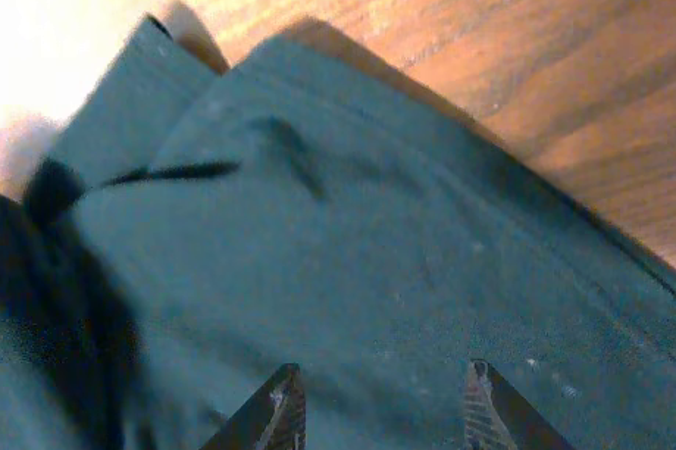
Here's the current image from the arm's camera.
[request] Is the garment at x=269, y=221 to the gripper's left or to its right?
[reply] Left.
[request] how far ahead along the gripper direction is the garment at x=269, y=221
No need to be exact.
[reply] Approximately 12cm.
